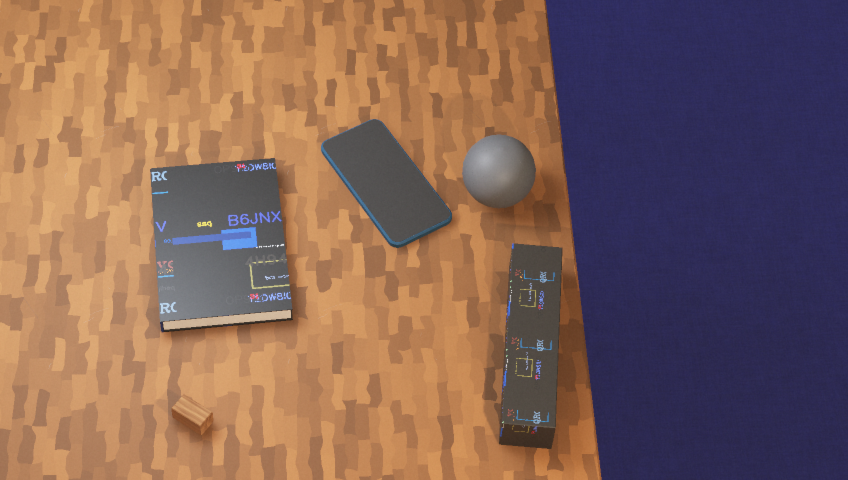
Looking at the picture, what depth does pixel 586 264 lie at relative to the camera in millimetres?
2590

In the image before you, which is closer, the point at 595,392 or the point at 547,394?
the point at 547,394

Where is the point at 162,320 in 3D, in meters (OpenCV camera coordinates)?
(-0.236, 0.073, 1.632)

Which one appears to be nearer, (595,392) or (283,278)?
(283,278)

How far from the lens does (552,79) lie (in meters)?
1.838

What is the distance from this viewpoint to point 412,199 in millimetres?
1734

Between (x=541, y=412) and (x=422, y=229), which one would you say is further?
(x=422, y=229)

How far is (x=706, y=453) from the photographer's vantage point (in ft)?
7.943

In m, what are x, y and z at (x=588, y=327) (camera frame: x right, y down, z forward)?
(0.230, 0.122, 2.528)

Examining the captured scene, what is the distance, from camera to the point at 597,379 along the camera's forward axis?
8.138 feet

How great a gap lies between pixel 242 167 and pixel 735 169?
3.800ft

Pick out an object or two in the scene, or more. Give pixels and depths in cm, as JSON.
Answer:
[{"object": "book", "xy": [219, 245], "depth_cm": 168.1}, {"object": "box", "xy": [531, 347], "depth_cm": 160.7}]

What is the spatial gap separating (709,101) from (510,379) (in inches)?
50.61

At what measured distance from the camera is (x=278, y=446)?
1.583m

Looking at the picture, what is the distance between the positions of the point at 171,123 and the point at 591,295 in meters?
0.934

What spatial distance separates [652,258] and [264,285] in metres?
1.056

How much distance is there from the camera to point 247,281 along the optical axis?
1.660m

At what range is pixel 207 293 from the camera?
5.414 feet
